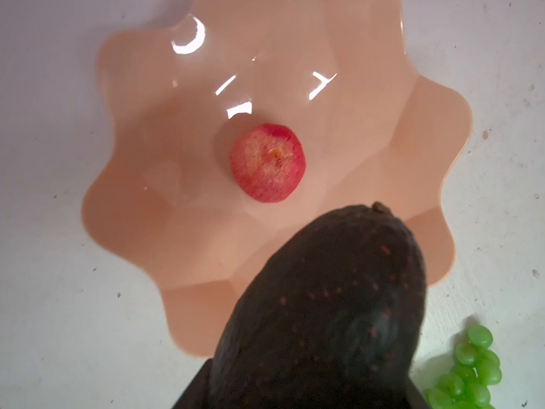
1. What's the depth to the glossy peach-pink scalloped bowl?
22.4 cm
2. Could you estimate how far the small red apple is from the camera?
19.0 cm
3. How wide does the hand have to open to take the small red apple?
5.5 cm
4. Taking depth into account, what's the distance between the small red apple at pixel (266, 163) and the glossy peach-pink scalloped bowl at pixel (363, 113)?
9.6 cm
